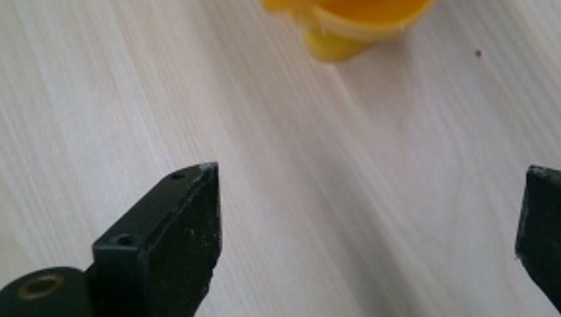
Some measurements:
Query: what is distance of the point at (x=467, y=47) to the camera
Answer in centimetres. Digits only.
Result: 18.4
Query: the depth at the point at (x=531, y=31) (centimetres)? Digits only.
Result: 18.2
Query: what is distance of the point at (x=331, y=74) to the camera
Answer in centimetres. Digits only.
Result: 18.9
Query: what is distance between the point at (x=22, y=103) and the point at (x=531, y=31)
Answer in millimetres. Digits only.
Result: 237
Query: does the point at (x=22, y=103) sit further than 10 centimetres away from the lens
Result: Yes.
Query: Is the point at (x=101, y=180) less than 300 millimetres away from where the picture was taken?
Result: Yes.
